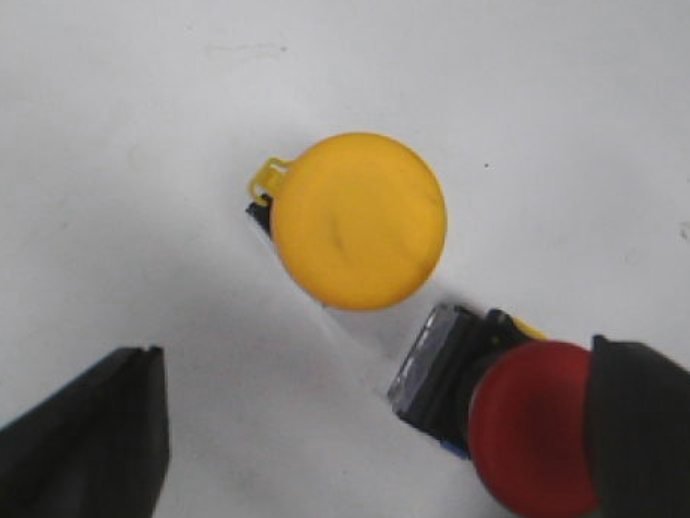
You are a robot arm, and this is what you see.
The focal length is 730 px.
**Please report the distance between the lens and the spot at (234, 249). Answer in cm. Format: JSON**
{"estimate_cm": 22.7}

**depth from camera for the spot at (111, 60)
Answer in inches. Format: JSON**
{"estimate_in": 8.7}

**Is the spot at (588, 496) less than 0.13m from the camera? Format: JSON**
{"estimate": false}

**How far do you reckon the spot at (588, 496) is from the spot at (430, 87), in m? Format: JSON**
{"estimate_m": 0.133}

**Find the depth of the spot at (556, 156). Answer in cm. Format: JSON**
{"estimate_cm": 24.6}

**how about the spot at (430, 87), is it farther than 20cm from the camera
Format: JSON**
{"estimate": true}

